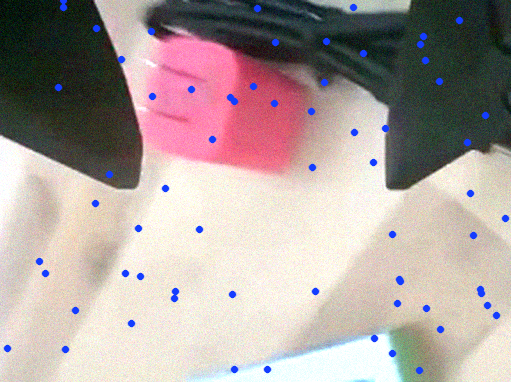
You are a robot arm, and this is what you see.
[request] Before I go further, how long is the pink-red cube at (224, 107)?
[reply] Around 2.0 in, longest side.
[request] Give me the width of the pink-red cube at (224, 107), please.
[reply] Roughly 1.3 in.
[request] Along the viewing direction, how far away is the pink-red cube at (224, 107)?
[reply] That's 6.4 in.
